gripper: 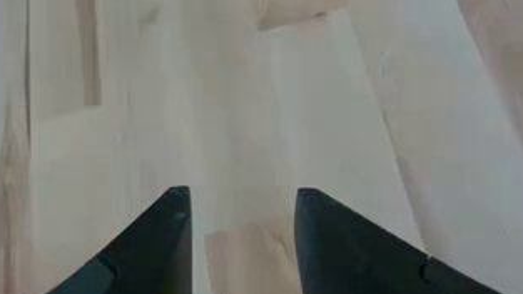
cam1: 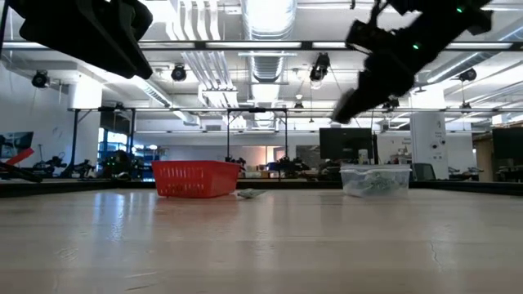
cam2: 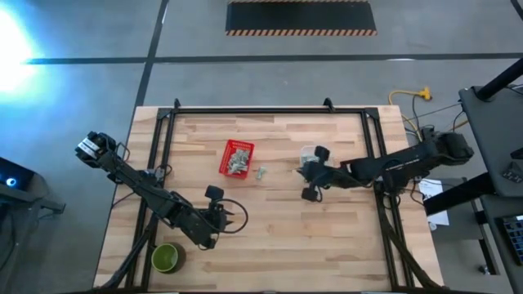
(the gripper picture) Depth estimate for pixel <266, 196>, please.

approximately 240mm

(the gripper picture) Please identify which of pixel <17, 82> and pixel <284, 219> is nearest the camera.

pixel <284, 219>

